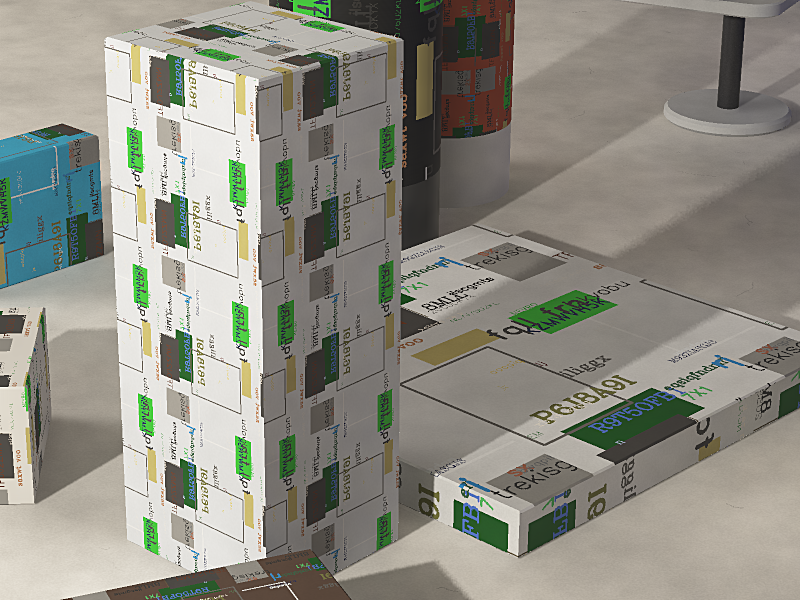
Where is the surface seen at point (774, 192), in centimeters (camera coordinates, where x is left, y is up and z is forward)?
(-21.1, 6.0, 116.2)

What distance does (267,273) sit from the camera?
0.693m

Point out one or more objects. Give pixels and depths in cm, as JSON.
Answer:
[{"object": "box", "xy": [565, 385], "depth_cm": 87.3}]

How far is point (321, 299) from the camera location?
717 mm

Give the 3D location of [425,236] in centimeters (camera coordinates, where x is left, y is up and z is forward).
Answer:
(-1.3, 3.3, 106.7)

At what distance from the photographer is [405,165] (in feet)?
3.412

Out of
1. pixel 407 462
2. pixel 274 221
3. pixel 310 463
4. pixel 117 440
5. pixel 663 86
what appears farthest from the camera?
pixel 663 86

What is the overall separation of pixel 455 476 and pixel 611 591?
79 millimetres

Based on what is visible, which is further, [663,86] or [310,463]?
[663,86]

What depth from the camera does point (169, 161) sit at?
0.706m

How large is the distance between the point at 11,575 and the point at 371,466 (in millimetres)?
139

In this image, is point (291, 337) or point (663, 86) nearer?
point (291, 337)

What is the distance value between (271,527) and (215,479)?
28 mm

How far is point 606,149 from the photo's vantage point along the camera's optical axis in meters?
1.230

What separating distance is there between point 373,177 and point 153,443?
130 millimetres

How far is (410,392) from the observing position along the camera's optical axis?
2.838 ft

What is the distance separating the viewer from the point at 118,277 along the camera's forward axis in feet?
2.440

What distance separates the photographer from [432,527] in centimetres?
79.9
